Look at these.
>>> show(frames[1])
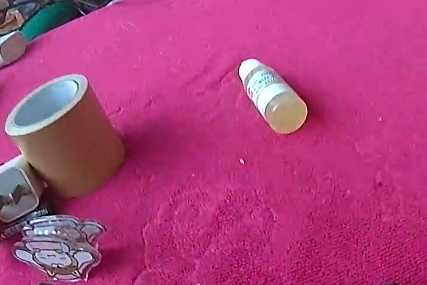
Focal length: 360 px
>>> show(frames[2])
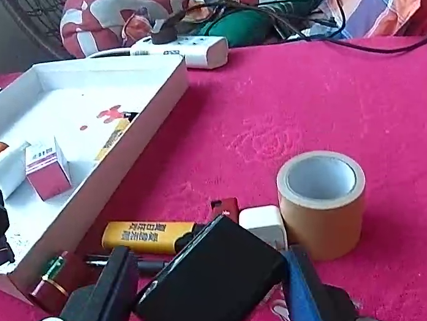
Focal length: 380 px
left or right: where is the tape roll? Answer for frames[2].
right
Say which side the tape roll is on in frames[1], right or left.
left
